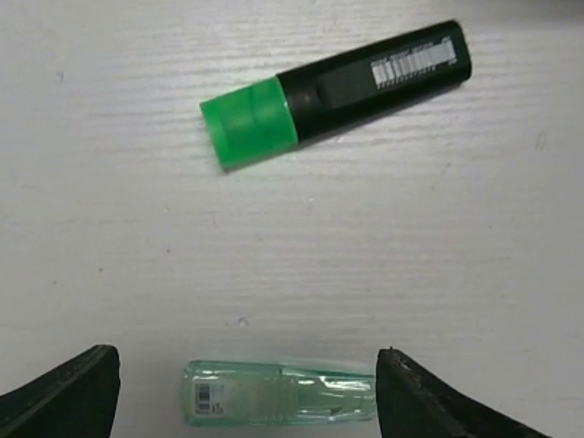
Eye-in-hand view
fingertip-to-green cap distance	10.6 cm.
